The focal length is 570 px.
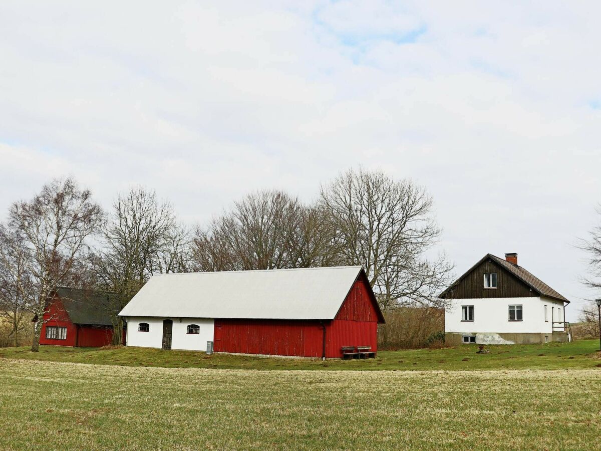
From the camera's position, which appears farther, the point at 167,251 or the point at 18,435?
the point at 167,251

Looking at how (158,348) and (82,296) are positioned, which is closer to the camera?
(158,348)

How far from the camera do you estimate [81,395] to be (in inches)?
629

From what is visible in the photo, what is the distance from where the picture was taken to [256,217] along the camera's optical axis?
56.8 meters

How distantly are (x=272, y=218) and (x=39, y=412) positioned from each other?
143 feet

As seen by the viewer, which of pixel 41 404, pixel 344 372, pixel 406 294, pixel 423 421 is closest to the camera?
pixel 423 421

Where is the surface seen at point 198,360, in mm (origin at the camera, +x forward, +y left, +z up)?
(35406, 6359, -8349)

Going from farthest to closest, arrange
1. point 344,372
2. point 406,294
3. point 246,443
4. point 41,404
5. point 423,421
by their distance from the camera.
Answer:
point 406,294 → point 344,372 → point 41,404 → point 423,421 → point 246,443

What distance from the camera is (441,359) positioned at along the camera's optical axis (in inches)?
1313

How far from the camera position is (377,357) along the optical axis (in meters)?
37.2

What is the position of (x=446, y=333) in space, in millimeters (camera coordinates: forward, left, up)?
(48406, -12434, -9203)

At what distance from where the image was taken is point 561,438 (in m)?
9.93

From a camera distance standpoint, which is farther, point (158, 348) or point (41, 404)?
point (158, 348)

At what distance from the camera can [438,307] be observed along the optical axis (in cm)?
4662

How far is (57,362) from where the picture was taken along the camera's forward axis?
32.4m

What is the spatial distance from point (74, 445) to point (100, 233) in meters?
43.1

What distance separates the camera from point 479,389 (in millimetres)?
16781

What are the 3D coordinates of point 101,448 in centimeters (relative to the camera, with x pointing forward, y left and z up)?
(947, 330, -370)

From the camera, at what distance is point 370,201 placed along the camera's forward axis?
48.6 metres

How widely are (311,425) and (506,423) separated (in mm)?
3902

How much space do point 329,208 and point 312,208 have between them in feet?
14.7

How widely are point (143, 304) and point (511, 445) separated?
38.4 meters

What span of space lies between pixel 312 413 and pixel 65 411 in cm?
561
